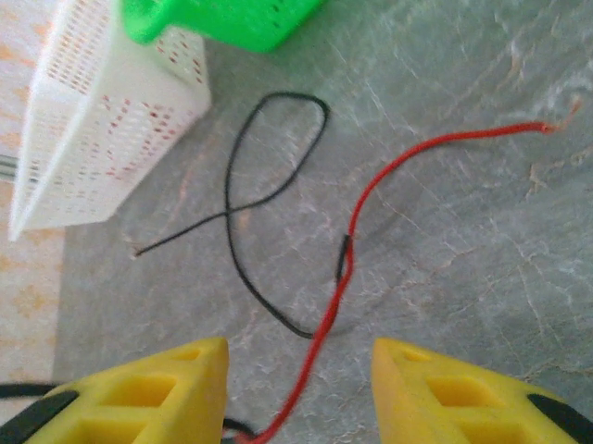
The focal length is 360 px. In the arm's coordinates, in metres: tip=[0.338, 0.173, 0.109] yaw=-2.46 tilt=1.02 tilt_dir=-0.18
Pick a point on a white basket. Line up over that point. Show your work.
White basket: pixel (110, 120)
Going straight down, the gripper lands at: (457, 337)
Error right in the picture ~ -0.227 m
Error up in the picture ~ 0.163 m
Picture right, in the arm's axes = (cos(yaw), sin(yaw)) = (cos(-2.46), sin(-2.46)) = (-0.777, -0.630)
Picture up, in the arm's axes = (-sin(yaw), cos(yaw)) = (0.630, -0.777)
Move = error right * picture right + error up * picture up = -0.227 * (-0.777, -0.630) + 0.163 * (0.630, -0.777) = (0.279, 0.016) m
New position = tip + move = (0.338, 0.173) + (0.279, 0.016) = (0.617, 0.189) m
Length of the move = sqrt(0.279**2 + 0.016**2) = 0.279 m
Lined up before moving (within 0.02 m)? 0.279 >= 0.02, so no
